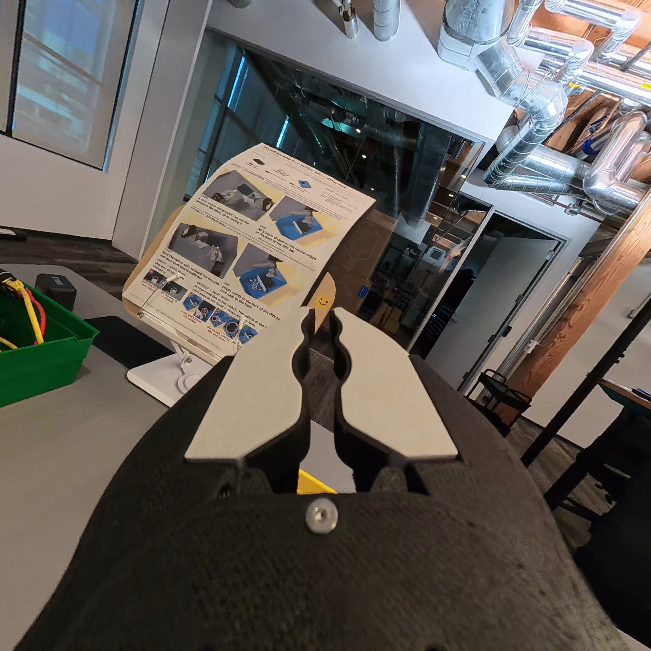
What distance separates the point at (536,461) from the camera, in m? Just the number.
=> 3.04
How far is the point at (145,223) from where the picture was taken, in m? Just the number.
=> 3.02
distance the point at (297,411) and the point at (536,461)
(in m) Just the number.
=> 4.08
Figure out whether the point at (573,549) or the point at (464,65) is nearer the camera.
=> point at (573,549)
